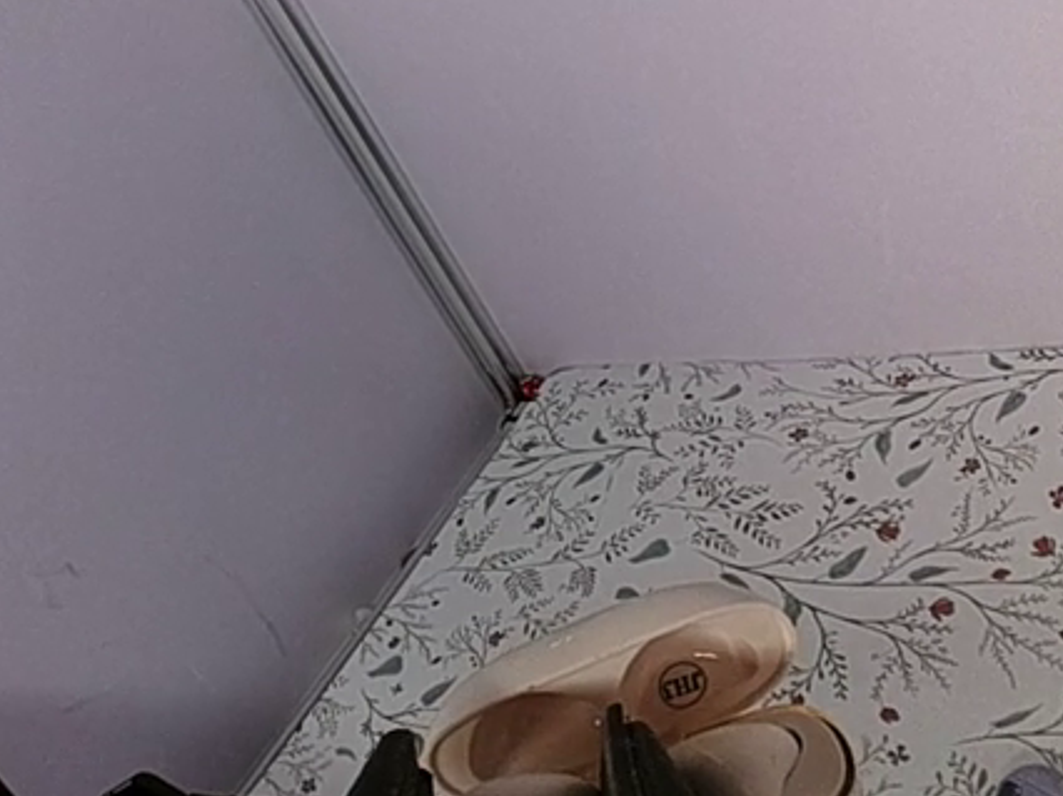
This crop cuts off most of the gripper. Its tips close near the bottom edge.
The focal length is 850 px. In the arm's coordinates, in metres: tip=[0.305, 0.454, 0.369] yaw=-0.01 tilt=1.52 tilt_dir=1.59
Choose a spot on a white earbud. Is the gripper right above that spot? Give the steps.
White earbud: at (734, 767)
Where the gripper would land: (519, 767)
Offset right in the image: about 0.023 m
Offset up in the image: about -0.001 m
Image right, in the arm's axes = (cos(yaw), sin(yaw)) = (cos(-0.01), sin(-0.01)) = (1.000, -0.010)
Image up, in the arm's axes = (-sin(yaw), cos(yaw)) = (0.010, 1.000)
Move = offset right * image right + offset up * image up = 0.023 * (1.000, -0.010) + (-0.001) * (0.010, 1.000) = (0.023, -0.001) m
Target = tip + move = (0.305, 0.454) + (0.023, -0.001) = (0.328, 0.453) m
Distance to move = sqrt(0.023^2 + (-0.001)^2) = 0.023 m
Lined up (within 0.02 m)? 0.023 >= 0.02, so no
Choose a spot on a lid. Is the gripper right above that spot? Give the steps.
Lid: at (684, 655)
Where the gripper would land: (519, 767)
Offset right in the image: about 0.022 m
Offset up in the image: about 0.013 m
Image right, in the arm's axes = (cos(yaw), sin(yaw)) = (cos(-0.01), sin(-0.01)) = (1.000, -0.010)
Image up, in the arm's axes = (-sin(yaw), cos(yaw)) = (0.010, 1.000)
Move = offset right * image right + offset up * image up = 0.022 * (1.000, -0.010) + 0.013 * (0.010, 1.000) = (0.022, 0.013) m
Target = tip + move = (0.305, 0.454) + (0.022, 0.013) = (0.327, 0.467) m
Distance to move = sqrt(0.022^2 + 0.013^2) = 0.026 m
Lined up (within 0.02 m)? 0.026 >= 0.02, so no
